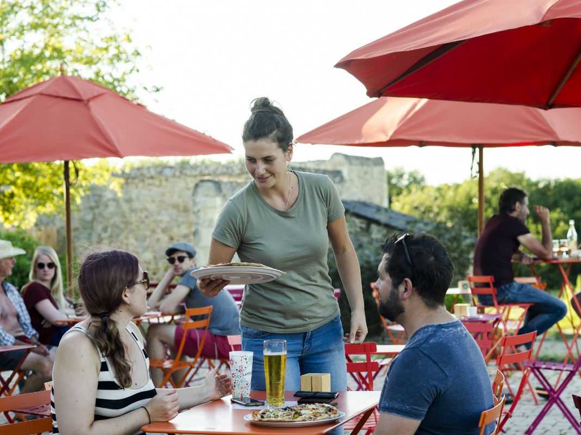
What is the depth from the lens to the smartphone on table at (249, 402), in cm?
287.1
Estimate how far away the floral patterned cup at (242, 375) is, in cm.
289.8
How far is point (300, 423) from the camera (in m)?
2.465
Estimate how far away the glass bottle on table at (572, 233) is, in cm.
792.2
